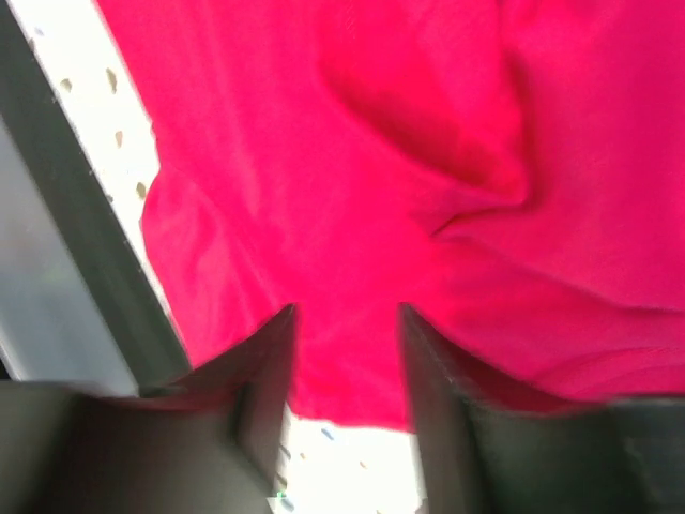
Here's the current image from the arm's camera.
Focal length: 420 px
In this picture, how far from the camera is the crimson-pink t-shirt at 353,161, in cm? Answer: 19.4 centimeters
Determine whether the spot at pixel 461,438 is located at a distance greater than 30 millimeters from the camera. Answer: yes
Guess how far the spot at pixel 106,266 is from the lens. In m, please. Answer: 0.375 meters
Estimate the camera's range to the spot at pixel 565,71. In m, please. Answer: 0.136 meters
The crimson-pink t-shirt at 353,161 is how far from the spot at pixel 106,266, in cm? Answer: 29.0 centimeters
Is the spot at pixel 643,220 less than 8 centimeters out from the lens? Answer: no
